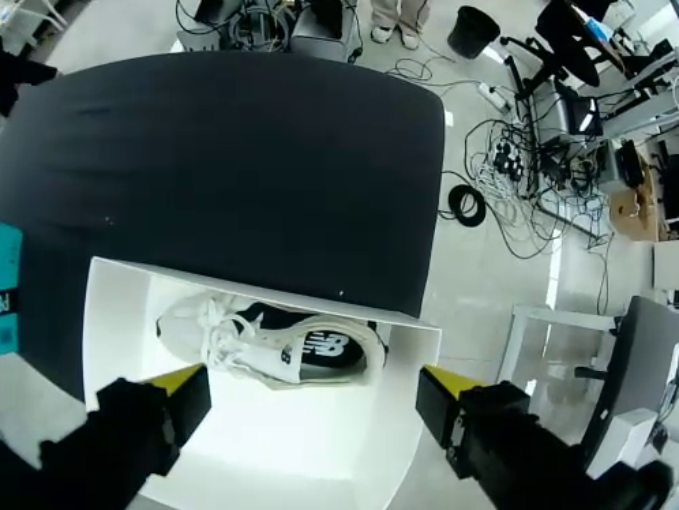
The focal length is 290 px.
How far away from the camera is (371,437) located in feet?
1.186

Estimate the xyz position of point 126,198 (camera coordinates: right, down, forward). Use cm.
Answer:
(-34.1, -9.8, 36.5)

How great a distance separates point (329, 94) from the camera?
0.415 m

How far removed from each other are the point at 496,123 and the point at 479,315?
1049 millimetres

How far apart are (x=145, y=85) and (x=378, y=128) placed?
44.2 cm

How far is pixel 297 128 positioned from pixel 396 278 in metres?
0.266

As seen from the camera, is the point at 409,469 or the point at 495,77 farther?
the point at 495,77

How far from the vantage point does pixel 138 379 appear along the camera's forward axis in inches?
13.03

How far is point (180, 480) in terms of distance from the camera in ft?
0.907

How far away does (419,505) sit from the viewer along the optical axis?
1.137 meters

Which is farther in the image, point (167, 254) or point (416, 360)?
point (167, 254)

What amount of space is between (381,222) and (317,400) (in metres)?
0.270

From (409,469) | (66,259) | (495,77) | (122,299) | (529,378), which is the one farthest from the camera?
(495,77)

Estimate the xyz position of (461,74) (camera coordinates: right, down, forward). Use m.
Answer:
(0.737, -1.052, 1.327)

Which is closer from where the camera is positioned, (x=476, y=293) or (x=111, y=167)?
(x=111, y=167)

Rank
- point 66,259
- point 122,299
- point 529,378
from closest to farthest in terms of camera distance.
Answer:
point 122,299
point 66,259
point 529,378

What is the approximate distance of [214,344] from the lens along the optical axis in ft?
0.949

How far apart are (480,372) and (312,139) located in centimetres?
134.0

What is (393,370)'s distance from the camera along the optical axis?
35.6 centimetres

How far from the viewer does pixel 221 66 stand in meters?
0.400

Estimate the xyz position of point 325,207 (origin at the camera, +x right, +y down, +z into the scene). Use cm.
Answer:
(-1.9, -6.6, 40.0)

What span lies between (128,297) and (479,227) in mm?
1369

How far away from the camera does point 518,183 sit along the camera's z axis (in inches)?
51.36
